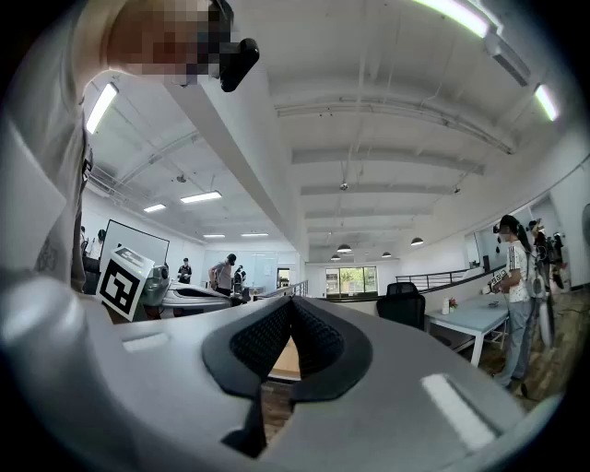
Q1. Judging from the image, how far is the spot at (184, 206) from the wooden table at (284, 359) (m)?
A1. approx 6.38 meters

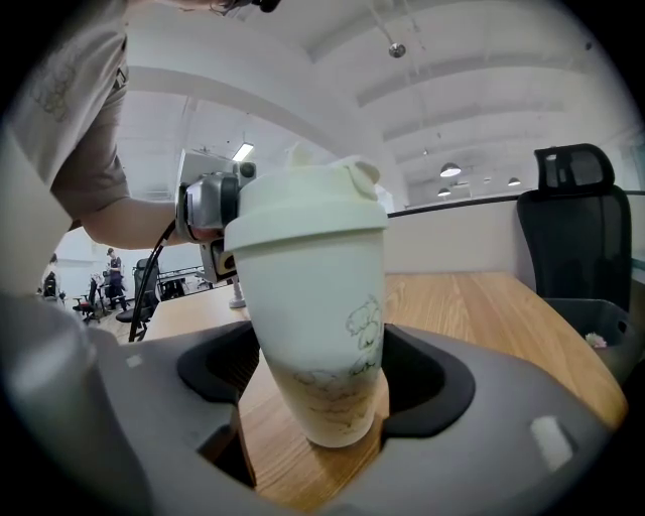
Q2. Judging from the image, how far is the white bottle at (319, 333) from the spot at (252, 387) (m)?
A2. approx 0.20 meters

